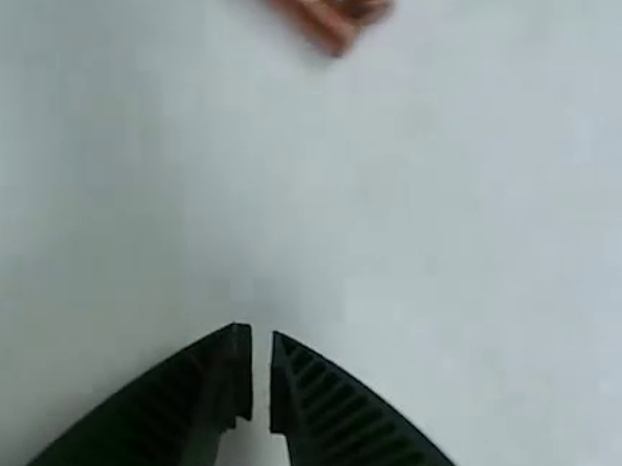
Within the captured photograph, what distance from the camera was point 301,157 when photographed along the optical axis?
0.545 feet

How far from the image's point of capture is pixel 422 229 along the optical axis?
0.167 metres

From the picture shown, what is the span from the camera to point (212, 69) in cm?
16.7

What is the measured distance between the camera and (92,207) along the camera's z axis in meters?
0.160

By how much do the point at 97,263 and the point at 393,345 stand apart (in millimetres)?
76

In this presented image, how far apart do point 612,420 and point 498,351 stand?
1.29 inches

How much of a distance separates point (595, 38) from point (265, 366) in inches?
4.82

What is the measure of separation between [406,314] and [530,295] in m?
0.032

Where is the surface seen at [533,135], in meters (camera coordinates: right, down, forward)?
(0.058, -0.025, 0.173)

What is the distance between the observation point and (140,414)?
0.103 m

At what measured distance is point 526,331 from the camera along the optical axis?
0.165 m

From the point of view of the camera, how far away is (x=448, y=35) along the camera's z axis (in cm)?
17.4

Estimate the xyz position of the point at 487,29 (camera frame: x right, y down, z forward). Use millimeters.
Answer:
(46, -54, 175)

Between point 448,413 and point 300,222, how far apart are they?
60 millimetres

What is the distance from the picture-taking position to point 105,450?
0.093m

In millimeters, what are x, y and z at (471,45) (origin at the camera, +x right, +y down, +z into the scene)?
(42, -49, 174)

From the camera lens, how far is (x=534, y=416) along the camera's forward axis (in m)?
0.162

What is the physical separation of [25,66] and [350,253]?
95 millimetres
